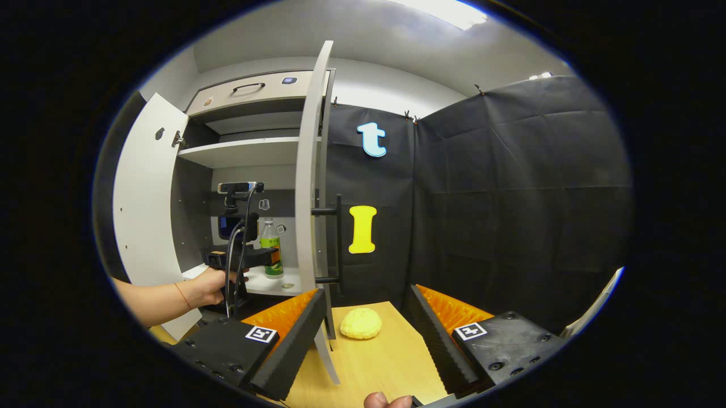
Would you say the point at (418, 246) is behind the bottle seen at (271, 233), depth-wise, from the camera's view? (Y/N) Y
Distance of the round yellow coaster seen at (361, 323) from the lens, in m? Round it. Depth: 0.57 meters.
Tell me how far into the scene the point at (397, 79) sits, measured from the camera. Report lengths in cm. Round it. About 141 centimeters from the camera.
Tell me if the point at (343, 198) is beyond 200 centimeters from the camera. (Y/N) N
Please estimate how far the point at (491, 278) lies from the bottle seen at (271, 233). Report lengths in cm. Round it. Approximately 93 centimeters.
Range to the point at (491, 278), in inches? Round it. 25 inches from the camera.
